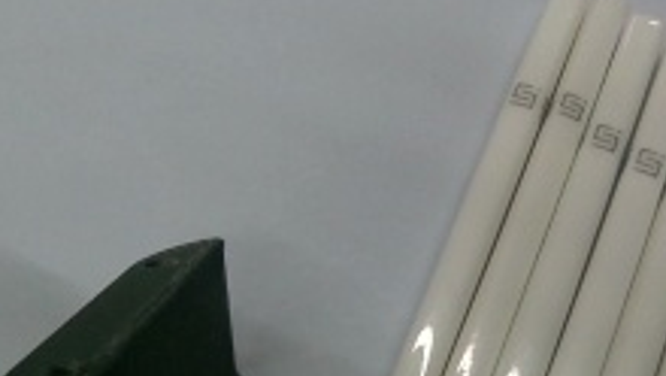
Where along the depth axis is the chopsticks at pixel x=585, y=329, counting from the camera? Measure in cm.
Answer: 9.2 cm.
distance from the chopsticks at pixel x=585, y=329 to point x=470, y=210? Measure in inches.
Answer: 1.0 in.
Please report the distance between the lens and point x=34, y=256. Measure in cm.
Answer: 12.0 cm.
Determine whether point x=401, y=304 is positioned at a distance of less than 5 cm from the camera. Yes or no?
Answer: No.
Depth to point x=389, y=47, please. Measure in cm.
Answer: 13.2 cm.
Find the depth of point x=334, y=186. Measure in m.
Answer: 0.118 m.
